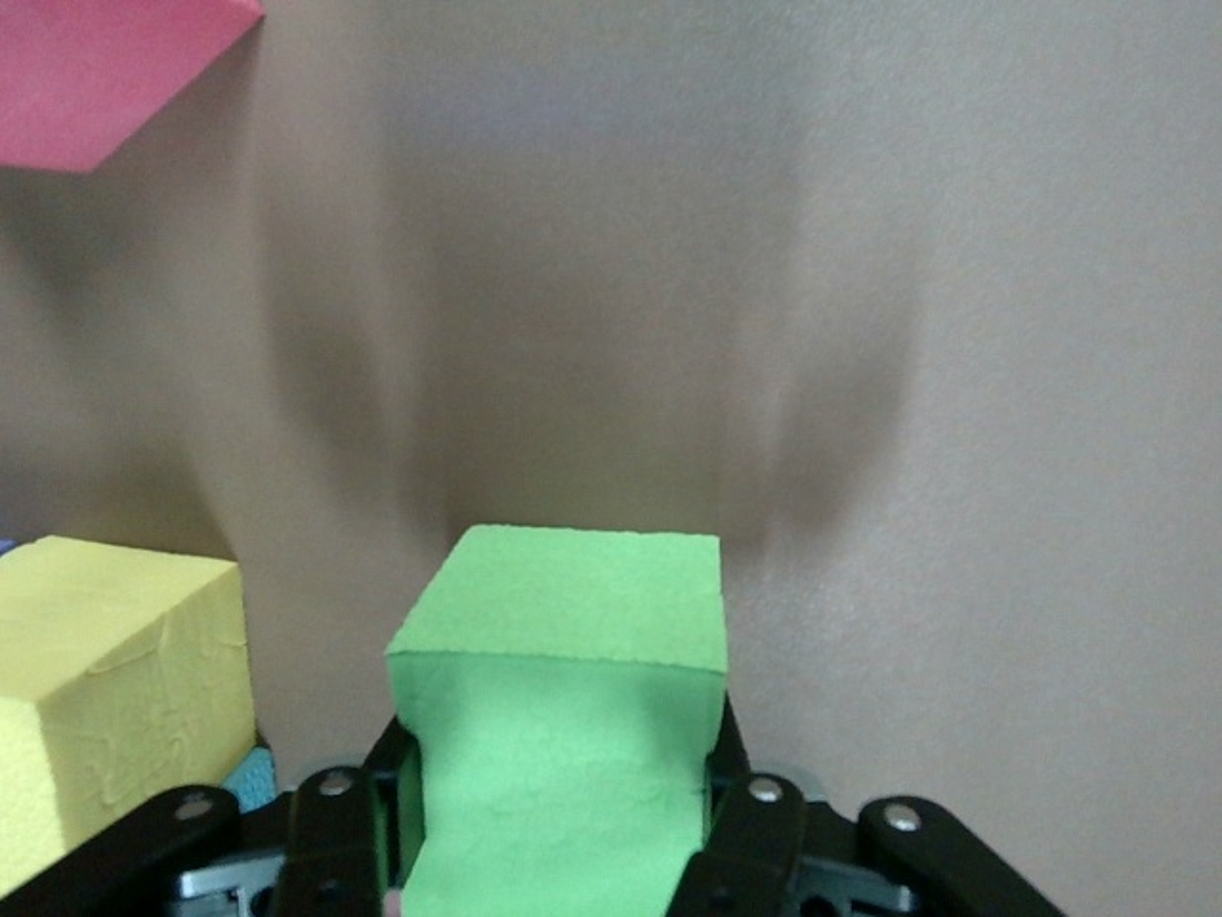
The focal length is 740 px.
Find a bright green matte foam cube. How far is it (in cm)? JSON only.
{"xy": [558, 660], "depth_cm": 12.6}
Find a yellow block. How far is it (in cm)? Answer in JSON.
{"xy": [125, 669], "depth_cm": 16.3}
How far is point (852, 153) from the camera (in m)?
0.148
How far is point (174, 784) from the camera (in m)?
0.183
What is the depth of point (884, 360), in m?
0.158
